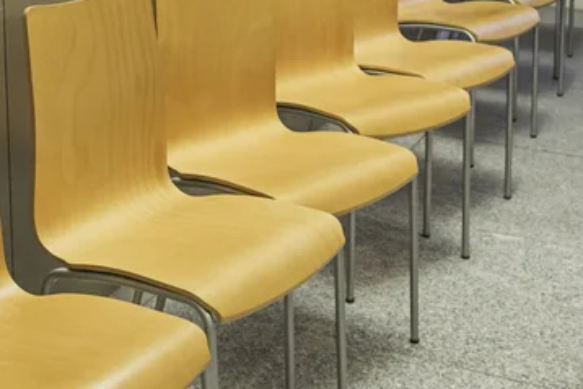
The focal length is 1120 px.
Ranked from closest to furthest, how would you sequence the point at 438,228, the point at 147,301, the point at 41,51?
1. the point at 41,51
2. the point at 147,301
3. the point at 438,228

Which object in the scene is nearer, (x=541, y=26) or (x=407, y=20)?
(x=407, y=20)

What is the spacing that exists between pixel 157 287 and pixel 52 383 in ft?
1.18

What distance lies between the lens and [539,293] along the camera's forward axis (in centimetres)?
308

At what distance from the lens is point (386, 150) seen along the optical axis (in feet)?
8.59

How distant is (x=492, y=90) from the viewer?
481 centimetres

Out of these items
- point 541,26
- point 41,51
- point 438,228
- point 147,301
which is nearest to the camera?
point 41,51

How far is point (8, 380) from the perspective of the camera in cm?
161

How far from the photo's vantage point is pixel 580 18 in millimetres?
5954

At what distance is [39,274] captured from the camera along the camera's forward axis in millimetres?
2445

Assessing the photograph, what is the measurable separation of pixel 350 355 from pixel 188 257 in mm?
825

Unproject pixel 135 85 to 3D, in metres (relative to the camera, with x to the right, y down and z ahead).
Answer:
(-0.32, -0.22, 2.26)

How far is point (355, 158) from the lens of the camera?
2.56 m

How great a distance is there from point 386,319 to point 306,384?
39 cm

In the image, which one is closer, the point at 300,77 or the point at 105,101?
the point at 105,101

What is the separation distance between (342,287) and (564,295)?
944mm

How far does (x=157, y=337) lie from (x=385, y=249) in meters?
1.63

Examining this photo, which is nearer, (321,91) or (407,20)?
(321,91)

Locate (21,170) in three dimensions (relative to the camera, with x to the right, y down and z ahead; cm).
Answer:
(-56, -5, 230)

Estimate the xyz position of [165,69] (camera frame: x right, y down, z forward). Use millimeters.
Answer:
(-277, -276, 2454)

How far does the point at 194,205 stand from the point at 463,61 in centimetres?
140

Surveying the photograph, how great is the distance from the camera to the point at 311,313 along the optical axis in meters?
2.91

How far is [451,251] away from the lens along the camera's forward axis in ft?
10.9
